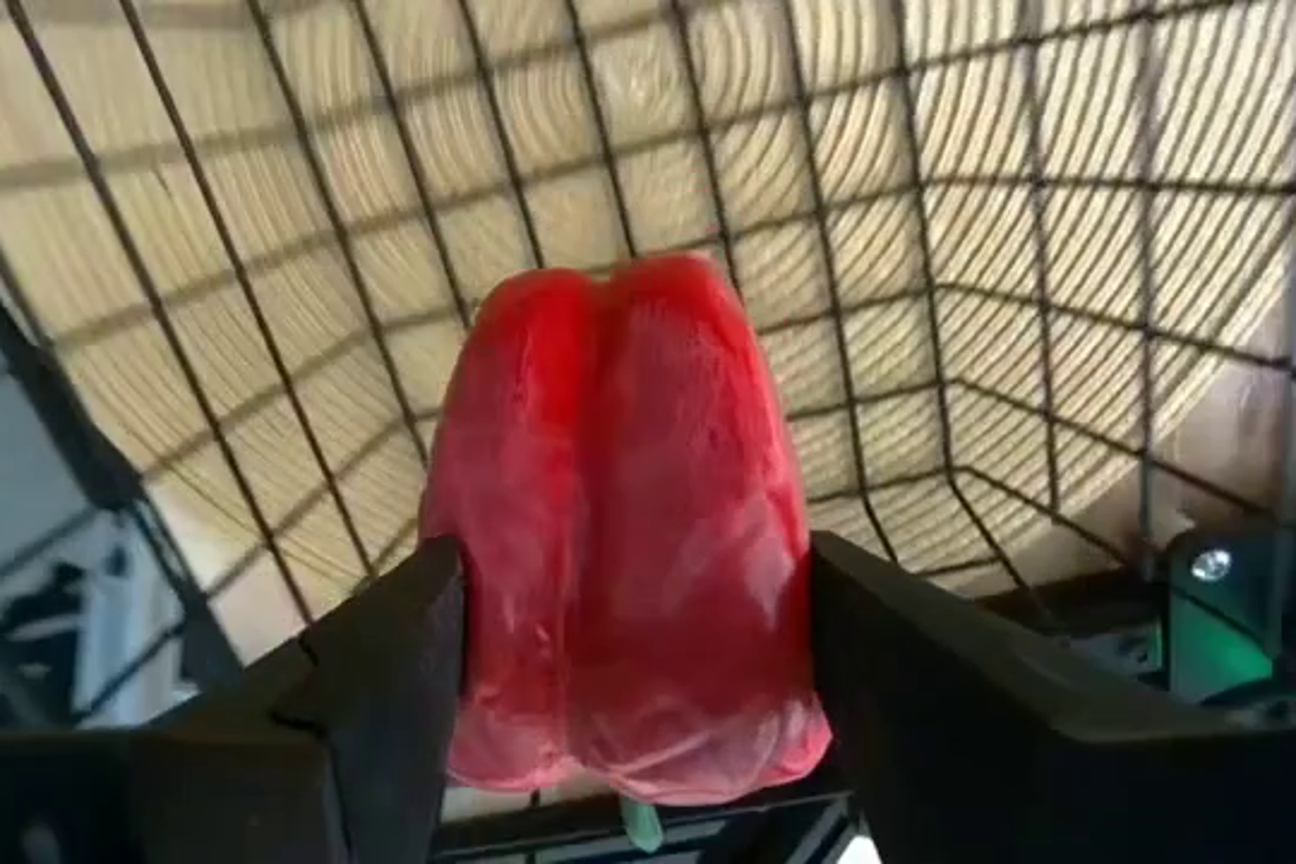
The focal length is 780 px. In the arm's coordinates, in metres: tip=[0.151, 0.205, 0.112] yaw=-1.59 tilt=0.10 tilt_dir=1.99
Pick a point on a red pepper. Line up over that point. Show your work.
Red pepper: pixel (613, 519)
Going straight down, the gripper lands at: (641, 564)
Error right in the image ≈ -0.003 m
Error up in the image ≈ 0.011 m
Image right, in the arm's axes = (cos(yaw), sin(yaw)) = (cos(-1.59), sin(-1.59)) = (-0.019, -1.000)
Image up, in the arm's axes = (-sin(yaw), cos(yaw)) = (1.000, -0.019)
Move = error right × image right + error up × image up = -0.003 × (-0.019, -1.000) + 0.011 × (1.000, -0.019) = (0.011, 0.003) m
Goal = tip + move = (0.151, 0.205) + (0.011, 0.003) = (0.162, 0.208) m
Distance to move = √(0.011² + 0.003²) = 0.011 m
Lined up already (within 0.02 m)? 0.011 < 0.02, so yes
